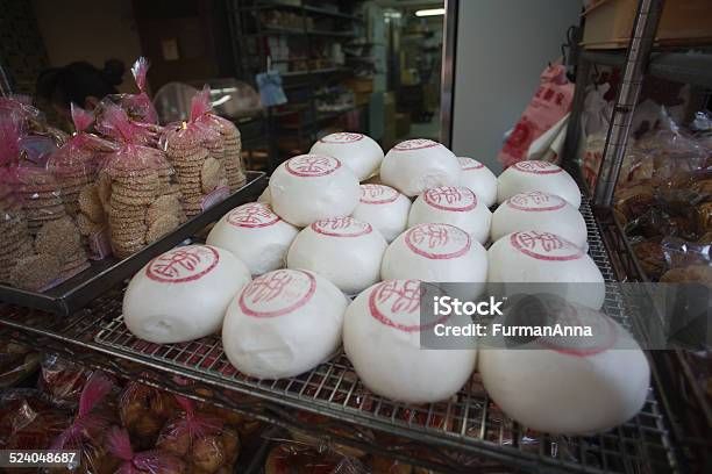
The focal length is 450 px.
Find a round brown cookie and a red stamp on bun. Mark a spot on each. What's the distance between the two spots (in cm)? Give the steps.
Round brown cookie: pixel (35, 271), depth: about 44.7 cm
Red stamp on bun: pixel (277, 293), depth: about 39.2 cm
Offset across the image: about 24.9 cm
Depth offset = 44.7 - 39.2 = 5.5 cm
Total distance = sqrt(offset across the image^2 + depth offset^2) = sqrt(24.9^2 + 5.5^2) = 25.5 cm
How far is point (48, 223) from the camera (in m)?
0.47
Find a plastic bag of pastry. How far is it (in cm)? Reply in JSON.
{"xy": [136, 188], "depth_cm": 50.2}
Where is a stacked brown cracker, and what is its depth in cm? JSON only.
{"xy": [193, 166], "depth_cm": 56.5}
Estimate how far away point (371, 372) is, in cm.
35.9
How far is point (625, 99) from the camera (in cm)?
52.2
